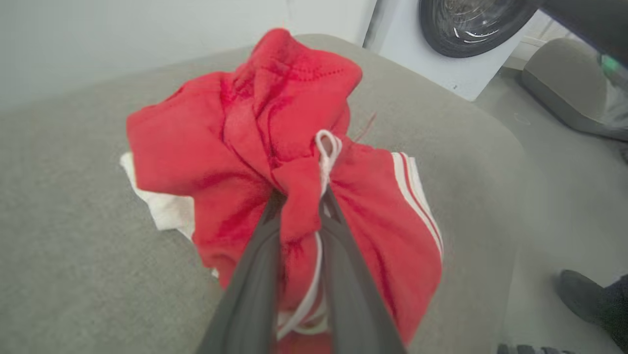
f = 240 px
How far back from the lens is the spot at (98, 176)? 18.5 cm.
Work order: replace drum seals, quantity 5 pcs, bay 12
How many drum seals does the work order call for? The work order calls for 5 pcs.
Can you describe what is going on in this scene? A gripper with two dark fingers is at a bunched-up red garment with a white drawstring, which lies on a grey surface with some off-white cloth showing beneath it. Behind the surface there is a white front-loading machine with a round dark door, and part of someone's dark shoe can be seen on the floor at the right.
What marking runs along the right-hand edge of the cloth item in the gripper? It has a white band with a thin red stripe along it.
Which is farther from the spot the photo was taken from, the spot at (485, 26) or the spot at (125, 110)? The spot at (485, 26).
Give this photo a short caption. Gripper over a crumpled red garment
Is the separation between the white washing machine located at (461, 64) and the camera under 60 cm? No.
